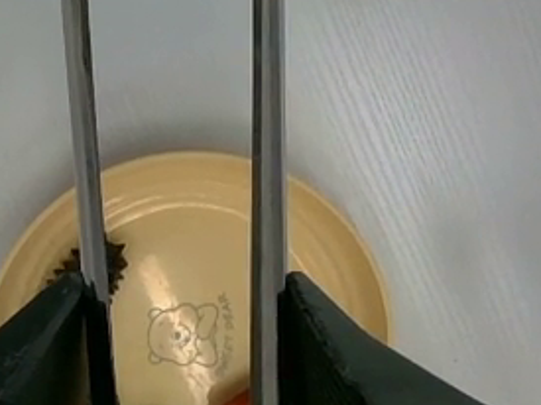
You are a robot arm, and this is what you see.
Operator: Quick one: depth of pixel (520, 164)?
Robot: 16.2 inches or so.
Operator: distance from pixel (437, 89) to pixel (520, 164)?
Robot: About 2.3 inches, straight-line.
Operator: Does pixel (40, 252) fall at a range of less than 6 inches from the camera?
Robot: Nope.
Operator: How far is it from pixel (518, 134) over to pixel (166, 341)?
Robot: 8.2 inches or so.
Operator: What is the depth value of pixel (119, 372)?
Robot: 15.3 inches or so.
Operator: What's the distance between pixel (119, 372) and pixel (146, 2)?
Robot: About 7.3 inches.
